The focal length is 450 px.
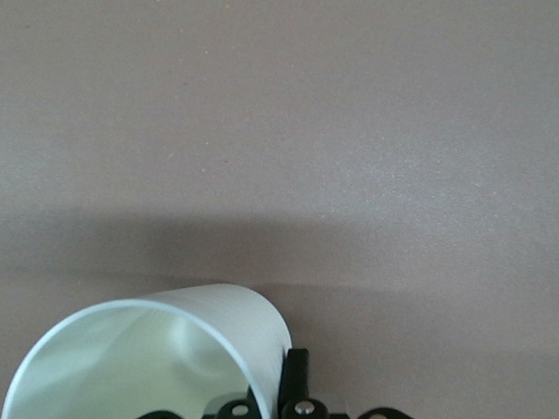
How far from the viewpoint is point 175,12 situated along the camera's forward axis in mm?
217

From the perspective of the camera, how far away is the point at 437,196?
8.00 inches

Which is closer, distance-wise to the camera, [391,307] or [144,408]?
[144,408]

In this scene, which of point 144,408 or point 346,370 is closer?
point 144,408

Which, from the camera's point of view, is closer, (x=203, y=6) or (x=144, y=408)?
(x=144, y=408)

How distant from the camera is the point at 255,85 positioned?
0.698 ft

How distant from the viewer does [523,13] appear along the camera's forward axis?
0.20 metres

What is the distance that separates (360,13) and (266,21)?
0.146 feet

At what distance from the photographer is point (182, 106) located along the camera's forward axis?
21.6 centimetres

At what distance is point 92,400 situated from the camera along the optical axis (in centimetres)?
15.3

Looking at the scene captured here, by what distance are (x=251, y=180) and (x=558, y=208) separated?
14.4 cm

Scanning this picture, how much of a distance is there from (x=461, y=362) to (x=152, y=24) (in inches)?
8.52

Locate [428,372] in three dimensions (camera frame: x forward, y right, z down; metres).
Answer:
(0.201, 0.069, 0.075)

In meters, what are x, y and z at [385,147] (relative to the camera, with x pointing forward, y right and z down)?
(0.206, 0.050, -0.029)

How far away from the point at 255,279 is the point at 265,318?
37 mm

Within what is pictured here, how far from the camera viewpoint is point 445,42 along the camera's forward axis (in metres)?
0.20

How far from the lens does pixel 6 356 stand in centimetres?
22.0

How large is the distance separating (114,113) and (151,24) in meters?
0.05

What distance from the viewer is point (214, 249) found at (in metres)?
0.21

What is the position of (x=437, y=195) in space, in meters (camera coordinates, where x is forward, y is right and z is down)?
(0.203, 0.074, -0.007)

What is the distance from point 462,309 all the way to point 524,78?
0.11 m
